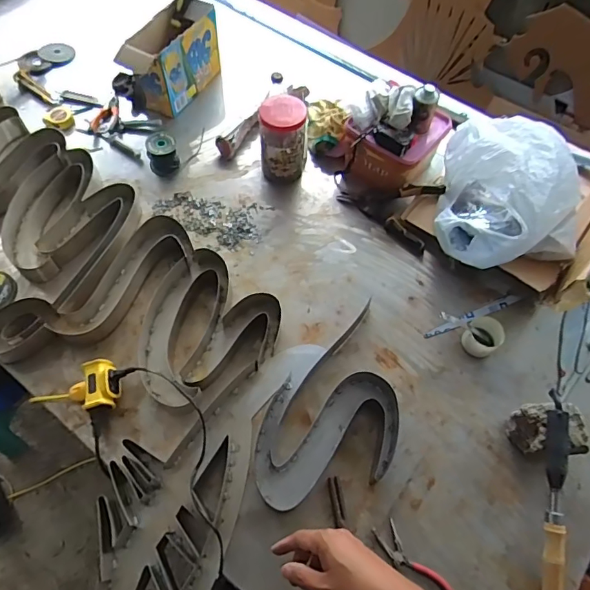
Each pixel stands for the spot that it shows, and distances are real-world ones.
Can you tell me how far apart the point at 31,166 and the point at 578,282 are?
116.8cm

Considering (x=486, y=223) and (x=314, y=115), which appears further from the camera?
(x=314, y=115)

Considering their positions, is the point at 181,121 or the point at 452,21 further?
the point at 452,21

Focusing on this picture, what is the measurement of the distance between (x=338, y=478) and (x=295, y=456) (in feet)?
0.266

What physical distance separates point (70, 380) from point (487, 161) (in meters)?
0.889

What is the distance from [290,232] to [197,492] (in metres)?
0.575

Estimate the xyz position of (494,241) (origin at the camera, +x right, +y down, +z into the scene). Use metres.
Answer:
(0.371, -0.099, 0.861)

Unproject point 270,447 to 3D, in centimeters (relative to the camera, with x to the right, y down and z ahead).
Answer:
(-4.2, 26.4, 79.9)

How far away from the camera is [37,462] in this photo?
1493mm

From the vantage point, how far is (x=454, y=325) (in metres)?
0.914

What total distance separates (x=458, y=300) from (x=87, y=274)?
76.3 cm

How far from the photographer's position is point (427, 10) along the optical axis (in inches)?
70.56

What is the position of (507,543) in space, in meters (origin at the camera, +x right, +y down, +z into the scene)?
(0.351, 0.410, 0.751)

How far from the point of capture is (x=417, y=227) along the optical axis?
1018mm

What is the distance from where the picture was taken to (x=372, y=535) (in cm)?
73.9

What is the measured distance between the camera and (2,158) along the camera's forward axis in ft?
3.521

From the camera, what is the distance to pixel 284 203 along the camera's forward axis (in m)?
1.104

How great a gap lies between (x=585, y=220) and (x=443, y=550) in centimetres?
77.4

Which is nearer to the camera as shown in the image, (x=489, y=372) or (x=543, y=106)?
(x=489, y=372)

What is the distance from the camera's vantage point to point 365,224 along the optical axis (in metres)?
1.069

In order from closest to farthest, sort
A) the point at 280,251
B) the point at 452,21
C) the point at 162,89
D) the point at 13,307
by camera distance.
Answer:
the point at 13,307
the point at 280,251
the point at 162,89
the point at 452,21

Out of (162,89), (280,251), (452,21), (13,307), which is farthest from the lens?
(452,21)

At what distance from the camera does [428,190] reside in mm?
1055
